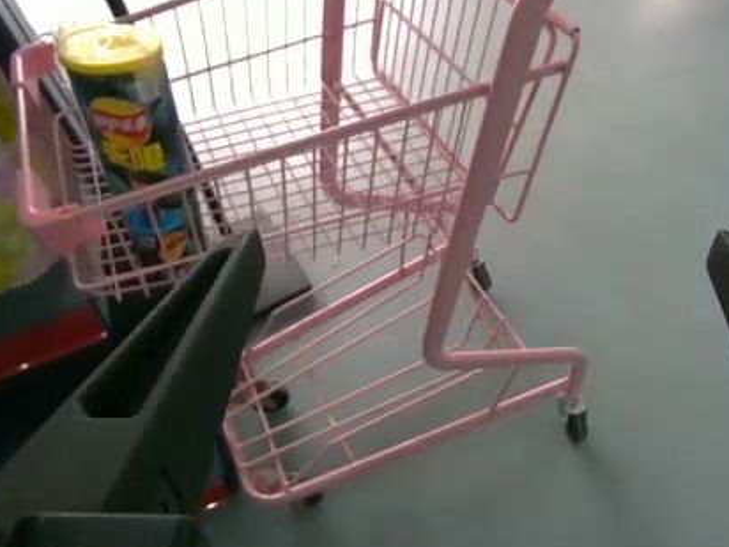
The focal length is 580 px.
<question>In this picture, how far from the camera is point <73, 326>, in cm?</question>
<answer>68.9 cm.</answer>
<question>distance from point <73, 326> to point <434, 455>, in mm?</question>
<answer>628 mm.</answer>
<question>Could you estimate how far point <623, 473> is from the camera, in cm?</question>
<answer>96.8 cm.</answer>
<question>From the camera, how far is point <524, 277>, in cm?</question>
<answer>128.4 cm.</answer>
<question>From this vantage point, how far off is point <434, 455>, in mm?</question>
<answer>1040 mm.</answer>
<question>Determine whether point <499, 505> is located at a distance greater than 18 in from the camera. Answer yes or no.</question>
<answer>Yes.</answer>
